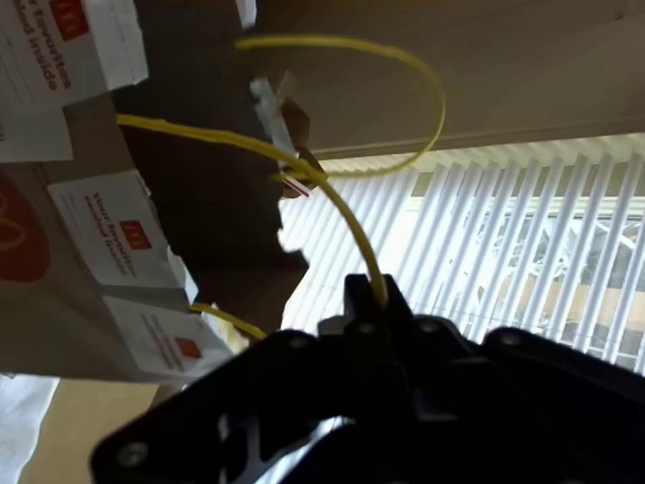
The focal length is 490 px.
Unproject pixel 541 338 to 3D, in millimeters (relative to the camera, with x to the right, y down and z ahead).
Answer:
(54, 24, 126)

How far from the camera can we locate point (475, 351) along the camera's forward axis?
0.123 m

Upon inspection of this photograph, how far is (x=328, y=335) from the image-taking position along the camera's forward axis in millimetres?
132

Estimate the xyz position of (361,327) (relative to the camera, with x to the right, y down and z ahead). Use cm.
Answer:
(1.0, 2.2, 12.8)

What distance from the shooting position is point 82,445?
60.0cm

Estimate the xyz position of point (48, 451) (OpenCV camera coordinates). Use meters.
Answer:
(-0.331, 0.253, 0.570)

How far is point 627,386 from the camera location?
0.351 feet

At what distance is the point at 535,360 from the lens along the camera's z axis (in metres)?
0.116

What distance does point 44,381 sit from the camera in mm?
560

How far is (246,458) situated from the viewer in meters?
0.102

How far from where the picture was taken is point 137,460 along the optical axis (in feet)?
0.266

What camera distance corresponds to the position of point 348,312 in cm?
15.0
